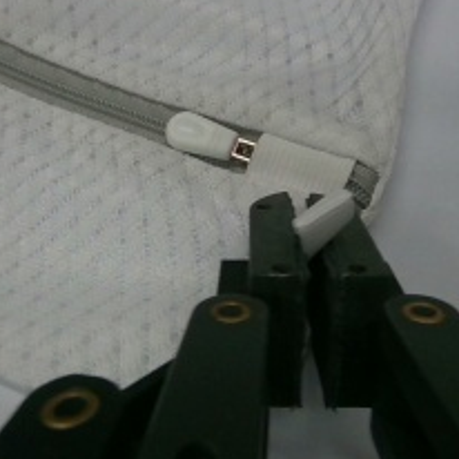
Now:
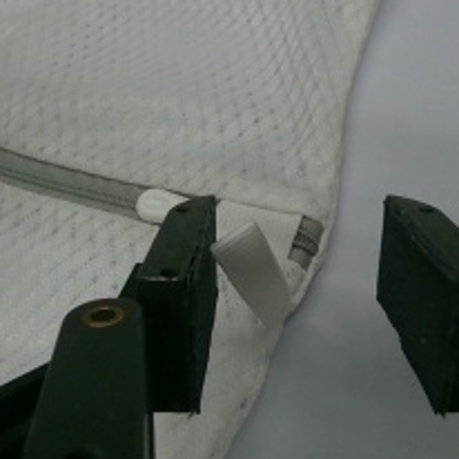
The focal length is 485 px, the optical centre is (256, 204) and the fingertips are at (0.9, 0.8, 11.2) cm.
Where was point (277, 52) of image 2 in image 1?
out of view
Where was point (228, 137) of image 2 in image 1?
[275, 58]
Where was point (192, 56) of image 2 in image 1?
out of view
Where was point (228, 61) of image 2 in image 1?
out of view
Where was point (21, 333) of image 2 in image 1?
[34, 261]
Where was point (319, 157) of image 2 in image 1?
[379, 93]
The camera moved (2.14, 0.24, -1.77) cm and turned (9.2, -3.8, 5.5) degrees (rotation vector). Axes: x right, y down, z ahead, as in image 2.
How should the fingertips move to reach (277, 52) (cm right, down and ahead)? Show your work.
In image 1: out of view, so can't triangulate
Depth by eye ≈ 18.5 cm
Right of the camera = (x - centre x) * depth / focal length = (277 - 256) * 18.5 / 485 = 0.8 cm
Down from the camera = (y - centre y) * depth / focal length = (52 - 204) * 18.5 / 485 = -5.8 cm
From the fingertips = (right, down, depth) - fingertips = (0.8, -5.8, 18.5) - (0.9, 0.8, 11.2) = (-0.1, -6.6, 7.3) cm
Is that point where the fingertips would close? no
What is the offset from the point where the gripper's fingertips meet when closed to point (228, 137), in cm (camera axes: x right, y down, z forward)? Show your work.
In image 1: (275, 58)
Lens distortion: small
Corrected for the turn = (275, 58) rotated by (-9.2, 3.8, -5.5) degrees = (296, 137)
Parallax in x = 296 - 228 = 68 px
Pixels from centre = 296 - 256 = 40 px
Depth = (focal length * move right - pixels from centre * move ahead) / parallax = (485 * 2.14 - 40 * (-1.77)) / 68 = (1037.9 - (-70.8)) / 68 = 1108.7 / 68 = 16.3 cm
Right of the camera = (x - centre x) * depth / focal length = (228 - 256) * 16.3 / 485 = -0.9 cm
Down from the camera = (y - centre y) * depth / focal length = (137 - 204) * 16.3 / 485 = -2.3 cm
From the fingertips = (right, down, depth) - fingertips = (-0.9, -2.3, 16.3) - (0.9, 0.8, 11.2) = (-1.8, -3.1, 5.1) cm
Is that point where the fingertips would close? no
